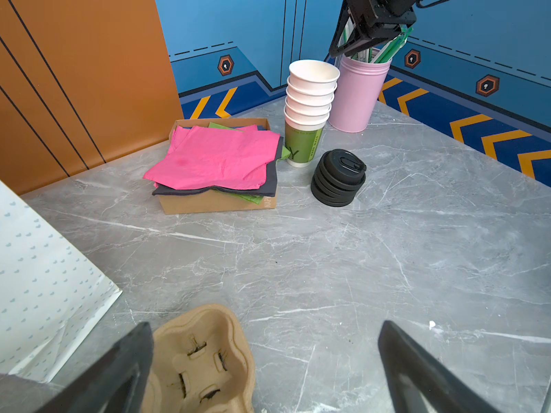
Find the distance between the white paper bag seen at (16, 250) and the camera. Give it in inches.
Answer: roughly 7.5 inches
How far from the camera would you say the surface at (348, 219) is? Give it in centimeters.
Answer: roughly 43.7 centimeters
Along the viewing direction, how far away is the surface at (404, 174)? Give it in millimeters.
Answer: roughly 521 millimeters
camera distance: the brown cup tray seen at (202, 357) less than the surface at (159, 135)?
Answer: yes
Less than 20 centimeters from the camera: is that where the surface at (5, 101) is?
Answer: no
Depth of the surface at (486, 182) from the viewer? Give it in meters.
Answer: roughly 0.520 meters
